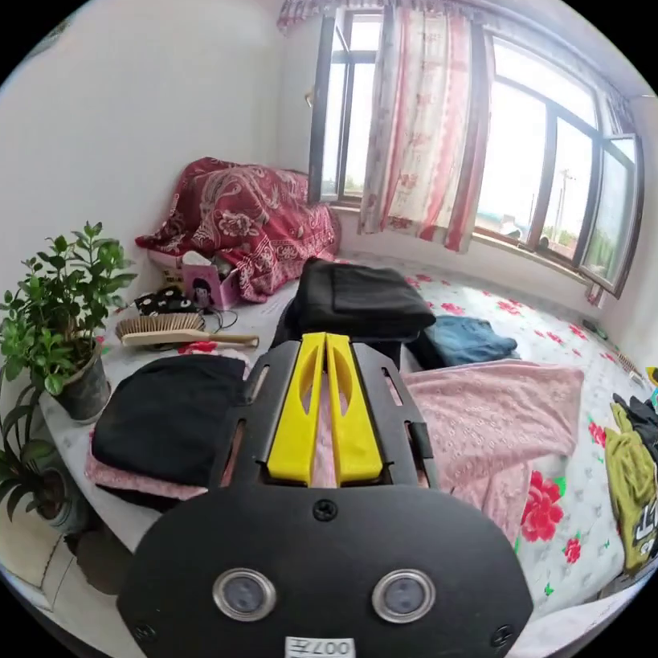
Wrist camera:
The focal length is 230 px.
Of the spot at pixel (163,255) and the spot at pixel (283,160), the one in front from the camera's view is the spot at pixel (163,255).
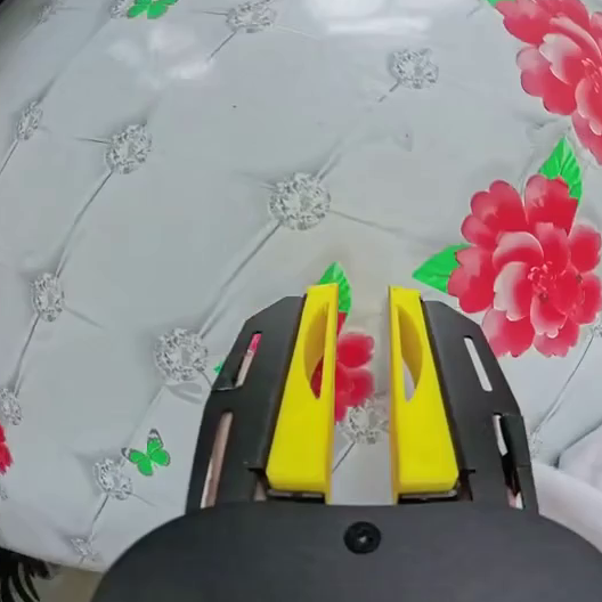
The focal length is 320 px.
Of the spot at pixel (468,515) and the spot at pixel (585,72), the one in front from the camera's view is the spot at pixel (468,515).
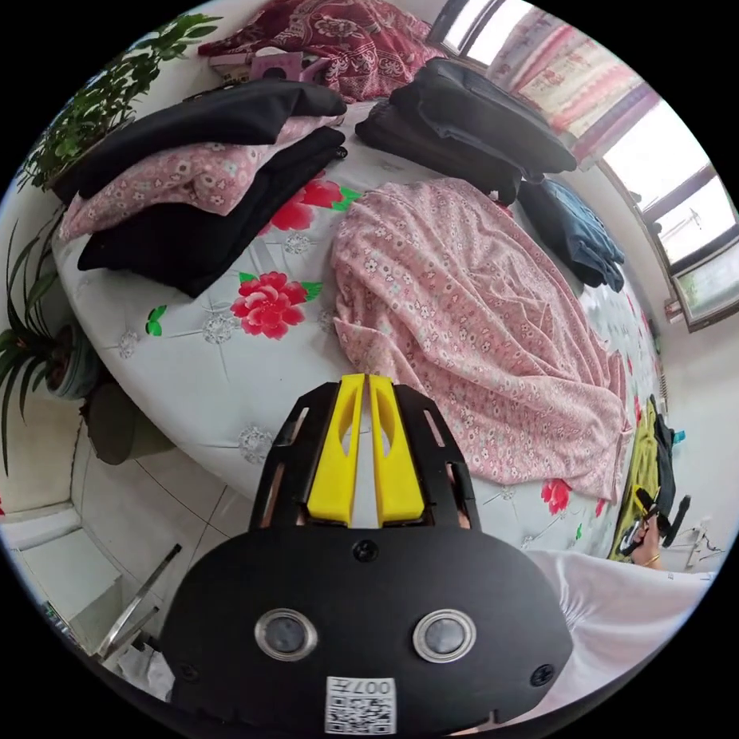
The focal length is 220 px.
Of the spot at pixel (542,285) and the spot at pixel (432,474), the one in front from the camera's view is the spot at pixel (432,474).
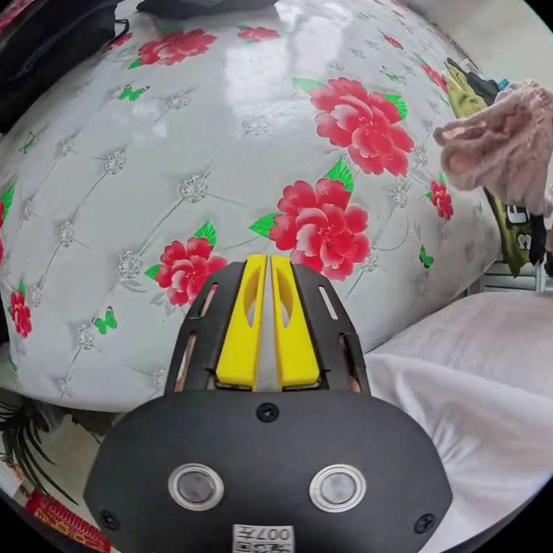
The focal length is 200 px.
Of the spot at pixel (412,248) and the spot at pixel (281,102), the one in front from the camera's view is the spot at pixel (281,102).
